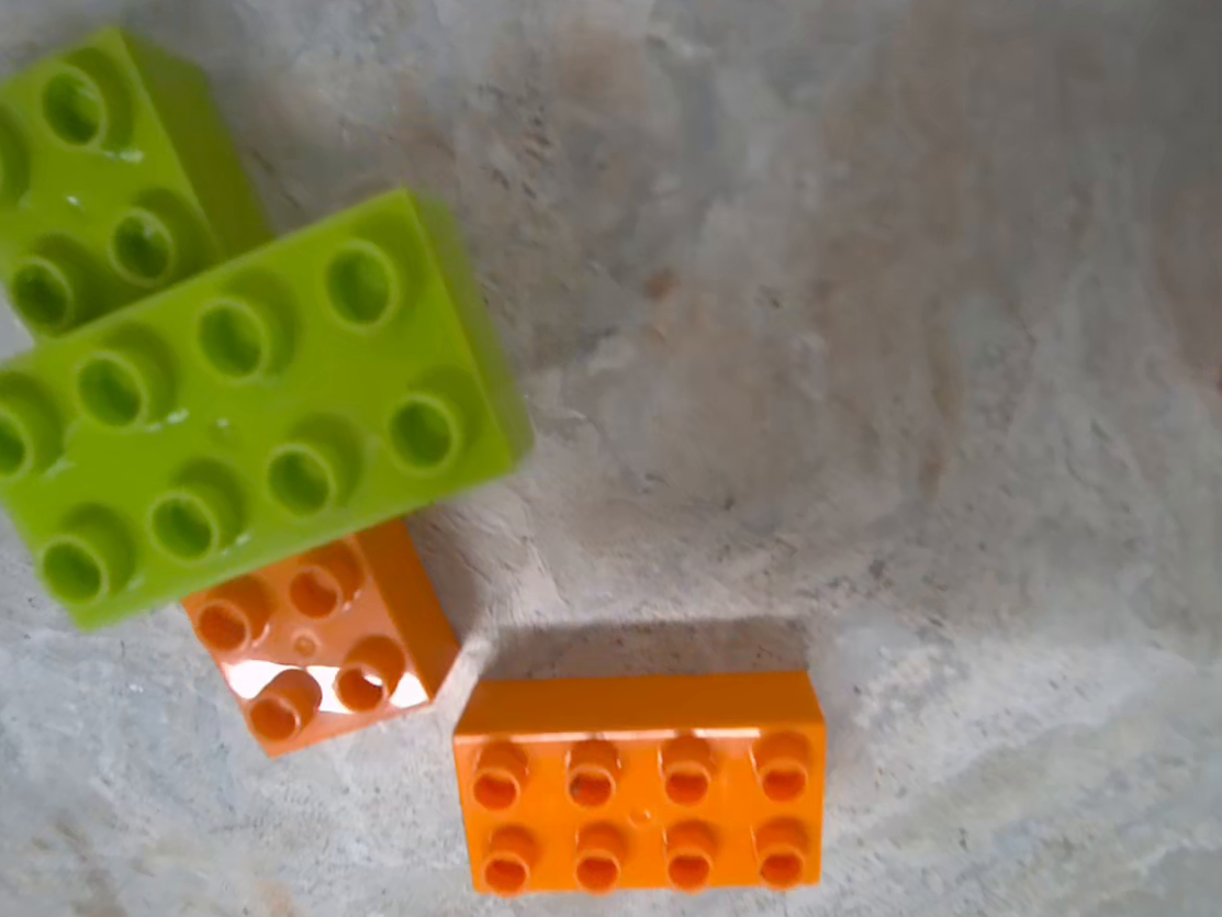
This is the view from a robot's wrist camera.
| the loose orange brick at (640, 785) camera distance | 12.9 centimetres |
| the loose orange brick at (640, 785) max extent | 6.2 centimetres |
